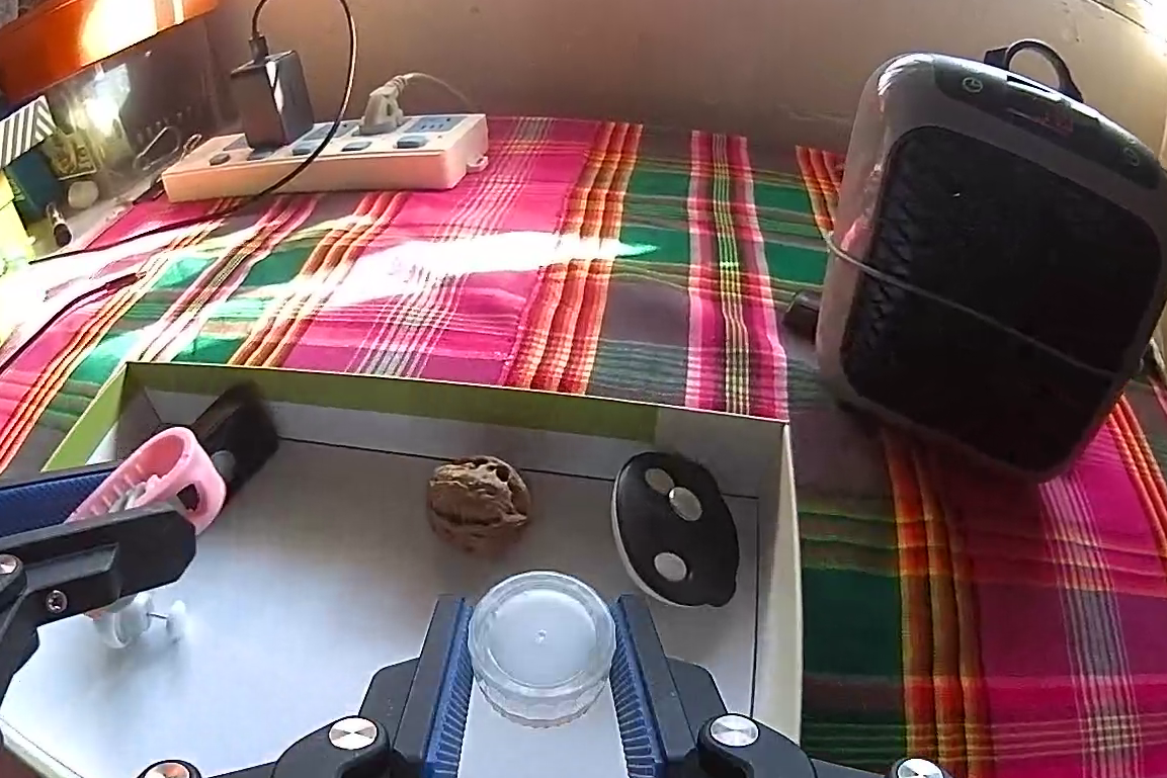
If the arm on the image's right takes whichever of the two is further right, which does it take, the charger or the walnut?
the walnut
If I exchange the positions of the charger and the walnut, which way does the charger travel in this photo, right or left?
right
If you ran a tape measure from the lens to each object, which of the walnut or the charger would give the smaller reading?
the walnut
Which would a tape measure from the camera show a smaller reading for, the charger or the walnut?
the walnut
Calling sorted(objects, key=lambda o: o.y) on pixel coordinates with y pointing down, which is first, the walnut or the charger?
the charger
